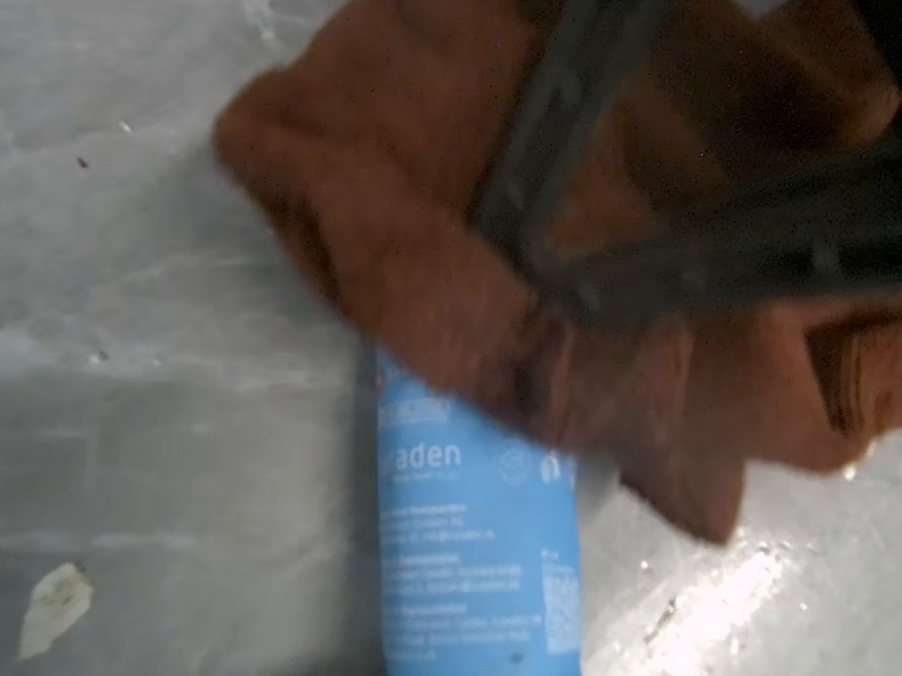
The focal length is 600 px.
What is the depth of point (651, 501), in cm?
10.7
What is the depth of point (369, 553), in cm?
10.2
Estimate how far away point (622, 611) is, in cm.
10.8
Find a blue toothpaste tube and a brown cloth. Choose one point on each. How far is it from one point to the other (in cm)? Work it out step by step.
Blue toothpaste tube: at (475, 495), depth ≈ 8.6 cm
Brown cloth: at (357, 139), depth ≈ 9.8 cm
Offset across the image ≈ 5.6 cm
Depth offset = 9.8 - 8.6 = 1.2 cm
Straight-line distance = √(offset across the image² + depth offset²) = √(5.6² + 1.2²) = 5.7 cm
